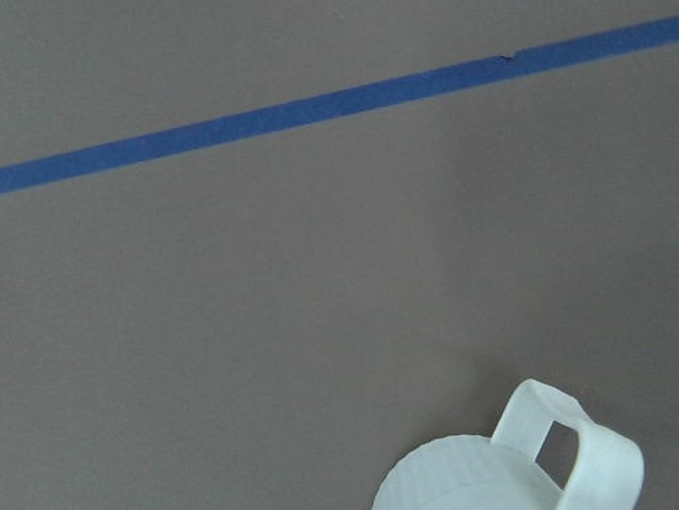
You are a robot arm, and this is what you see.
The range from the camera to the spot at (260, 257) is 25 cm.
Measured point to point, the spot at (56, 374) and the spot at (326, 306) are 11 cm apart.
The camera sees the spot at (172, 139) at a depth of 25 cm.
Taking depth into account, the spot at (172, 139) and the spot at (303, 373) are 11 cm apart.
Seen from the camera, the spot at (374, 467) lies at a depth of 25 cm.
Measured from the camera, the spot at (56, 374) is 25 cm away.
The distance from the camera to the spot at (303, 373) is 25 cm.
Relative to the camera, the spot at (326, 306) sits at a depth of 25 cm.
